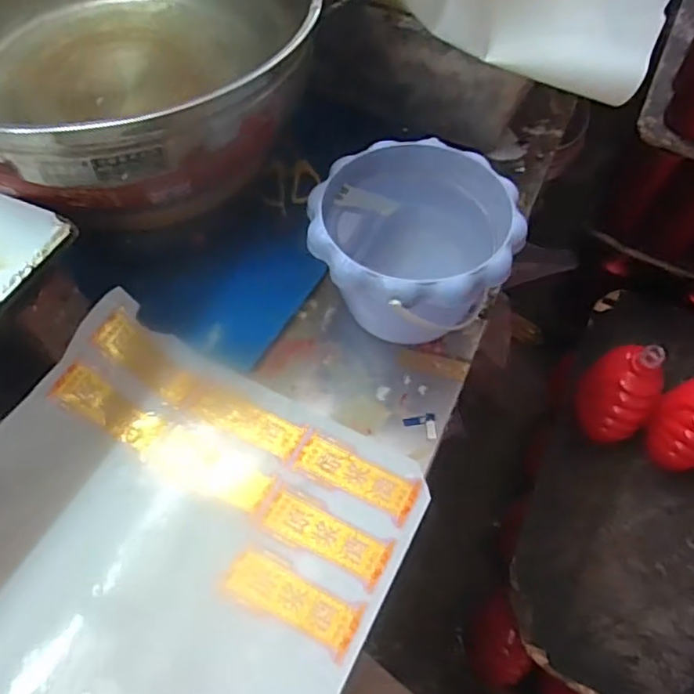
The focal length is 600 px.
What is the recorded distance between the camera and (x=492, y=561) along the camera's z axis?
933mm

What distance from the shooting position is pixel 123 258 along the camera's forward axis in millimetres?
493

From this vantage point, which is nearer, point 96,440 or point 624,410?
point 96,440

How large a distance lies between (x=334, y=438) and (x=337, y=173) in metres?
0.21

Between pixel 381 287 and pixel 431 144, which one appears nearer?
pixel 381 287

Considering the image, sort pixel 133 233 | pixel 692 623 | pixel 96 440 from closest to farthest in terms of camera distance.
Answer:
pixel 96 440 < pixel 133 233 < pixel 692 623

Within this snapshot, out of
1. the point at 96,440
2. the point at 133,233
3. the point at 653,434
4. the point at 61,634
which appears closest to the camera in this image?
the point at 61,634

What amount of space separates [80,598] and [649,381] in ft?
2.19

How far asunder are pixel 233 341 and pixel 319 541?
184 millimetres

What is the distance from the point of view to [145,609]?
397mm

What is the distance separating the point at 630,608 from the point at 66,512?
2.100 ft

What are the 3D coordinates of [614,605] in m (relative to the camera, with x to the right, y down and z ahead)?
(0.321, 0.311, 0.717)

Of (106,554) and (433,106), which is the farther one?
(433,106)

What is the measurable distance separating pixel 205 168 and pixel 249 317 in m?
0.14

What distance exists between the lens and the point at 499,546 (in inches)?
36.83

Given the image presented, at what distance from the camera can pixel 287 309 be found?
1.714 ft

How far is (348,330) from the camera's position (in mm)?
519

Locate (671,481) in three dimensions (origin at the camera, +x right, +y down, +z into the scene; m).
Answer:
(0.431, 0.178, 0.793)

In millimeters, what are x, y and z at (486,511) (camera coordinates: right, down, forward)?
(220, 258, 941)

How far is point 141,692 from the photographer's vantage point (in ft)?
1.23

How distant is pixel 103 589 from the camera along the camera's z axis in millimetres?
404

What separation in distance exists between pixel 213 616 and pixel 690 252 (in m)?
0.91

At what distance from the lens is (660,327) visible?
3.255 feet
